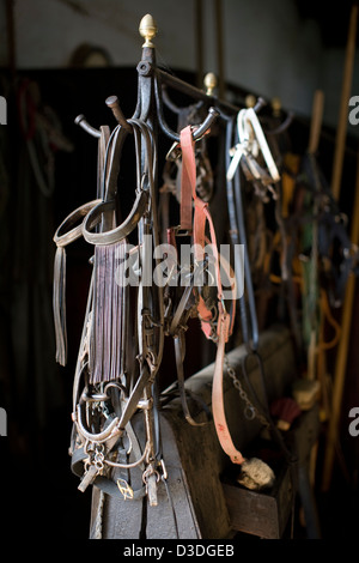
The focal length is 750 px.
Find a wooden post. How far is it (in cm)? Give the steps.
Position in the image: (312, 152)
Edge pixels: (310, 377), (317, 90)
Apparent size = √((317 - 310)² + (377 - 90)²) = 287 px
Physical size ≈ 99.6 cm
Distance from the camera = focal length × physical size / apparent size = 750 × 99.6 / 287 = 260.3 cm
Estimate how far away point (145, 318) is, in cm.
133.7
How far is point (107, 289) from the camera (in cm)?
130.5
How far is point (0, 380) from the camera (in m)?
2.474
